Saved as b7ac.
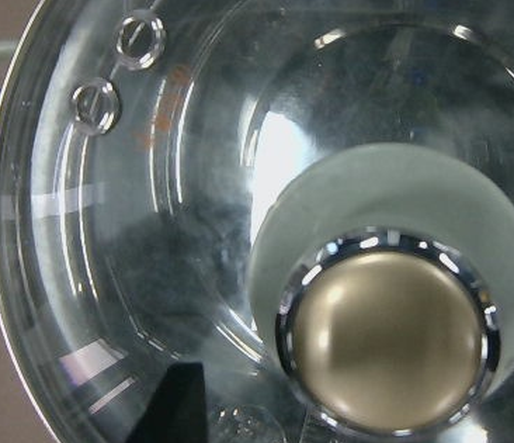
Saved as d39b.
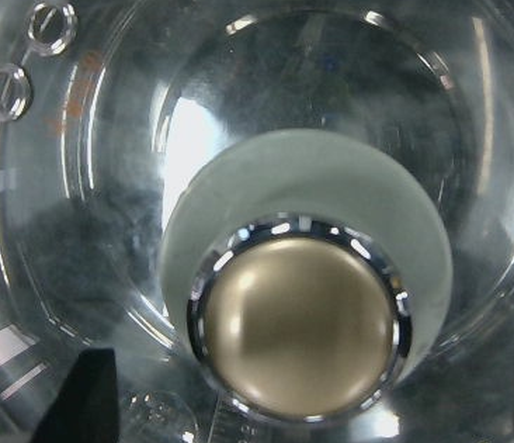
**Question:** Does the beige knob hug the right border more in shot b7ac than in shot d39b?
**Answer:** yes

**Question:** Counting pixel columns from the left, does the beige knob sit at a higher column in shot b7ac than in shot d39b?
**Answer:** yes

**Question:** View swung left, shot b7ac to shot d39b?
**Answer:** no

